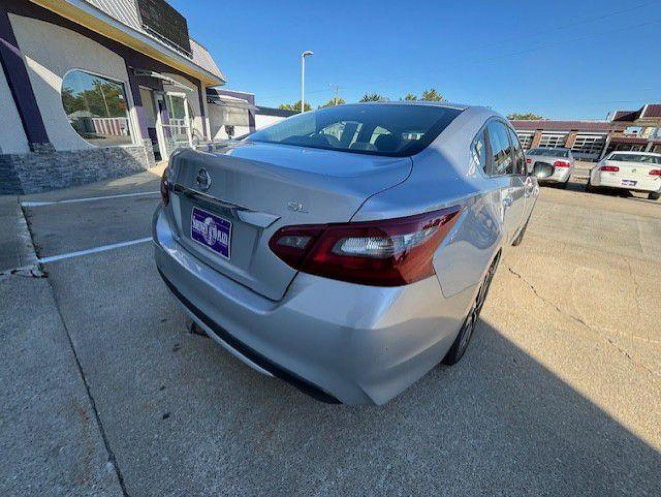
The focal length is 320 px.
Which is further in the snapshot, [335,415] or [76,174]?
[76,174]

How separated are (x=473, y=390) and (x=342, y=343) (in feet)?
4.00

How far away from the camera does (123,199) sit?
5.82 metres

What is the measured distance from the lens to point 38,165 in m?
6.02

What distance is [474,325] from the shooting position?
219cm

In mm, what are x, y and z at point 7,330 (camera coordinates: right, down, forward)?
(-2113, 536, 2070)

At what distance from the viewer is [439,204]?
1.24m

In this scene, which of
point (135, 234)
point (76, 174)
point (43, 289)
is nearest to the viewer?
point (43, 289)

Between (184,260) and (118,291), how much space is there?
58.3 inches

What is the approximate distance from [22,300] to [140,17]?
9009mm

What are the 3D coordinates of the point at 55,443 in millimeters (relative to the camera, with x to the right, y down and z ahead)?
(-1227, 869, 1413)

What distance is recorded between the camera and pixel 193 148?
175 centimetres

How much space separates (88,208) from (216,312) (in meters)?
4.97

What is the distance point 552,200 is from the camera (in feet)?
27.8

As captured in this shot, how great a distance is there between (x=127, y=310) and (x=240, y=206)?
5.67 feet

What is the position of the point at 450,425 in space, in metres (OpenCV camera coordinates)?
(0.62, 0.92, 1.65)

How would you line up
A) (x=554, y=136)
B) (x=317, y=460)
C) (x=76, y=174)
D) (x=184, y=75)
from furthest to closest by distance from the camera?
1. (x=554, y=136)
2. (x=184, y=75)
3. (x=76, y=174)
4. (x=317, y=460)

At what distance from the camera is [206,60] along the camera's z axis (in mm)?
13469

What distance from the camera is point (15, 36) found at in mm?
5504

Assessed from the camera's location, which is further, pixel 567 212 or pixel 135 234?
pixel 567 212

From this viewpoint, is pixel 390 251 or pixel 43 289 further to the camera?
pixel 43 289

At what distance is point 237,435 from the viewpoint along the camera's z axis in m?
1.52

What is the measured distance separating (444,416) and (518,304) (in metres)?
1.67
